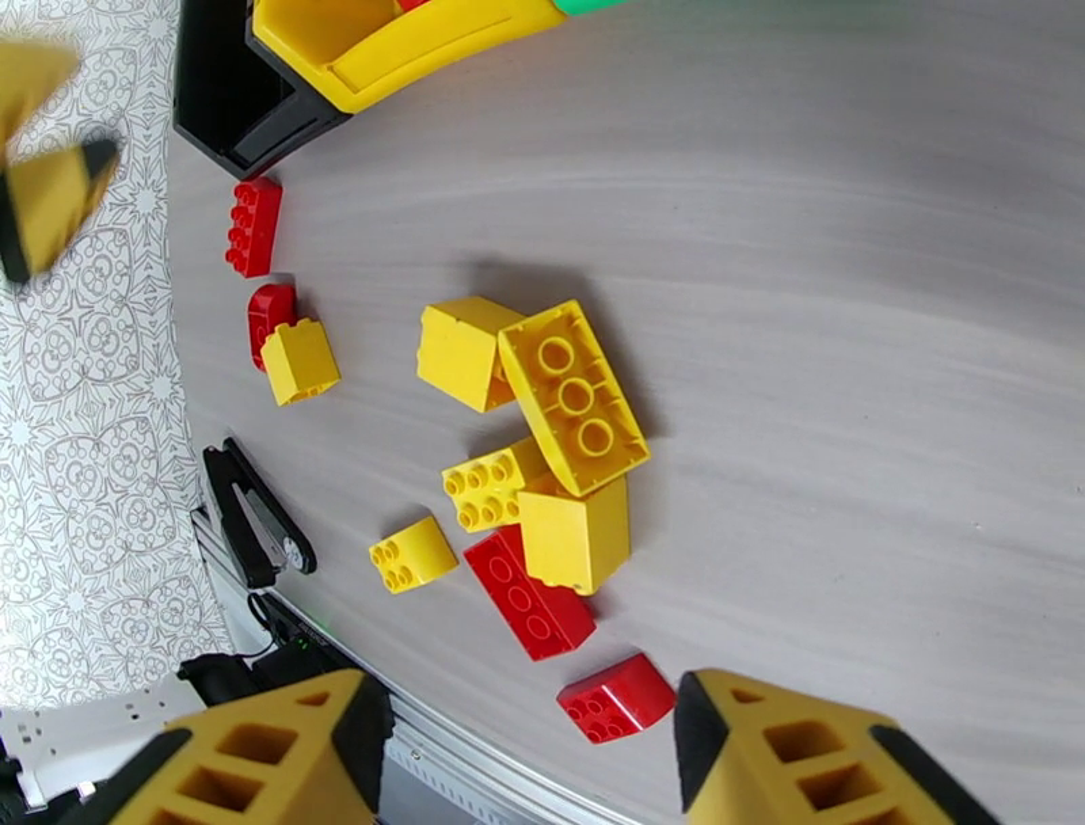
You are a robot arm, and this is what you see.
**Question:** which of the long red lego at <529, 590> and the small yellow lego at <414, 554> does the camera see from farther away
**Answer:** the small yellow lego

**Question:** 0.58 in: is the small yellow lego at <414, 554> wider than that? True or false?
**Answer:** true

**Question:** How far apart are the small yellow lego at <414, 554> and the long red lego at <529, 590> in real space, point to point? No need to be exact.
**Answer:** 3 in

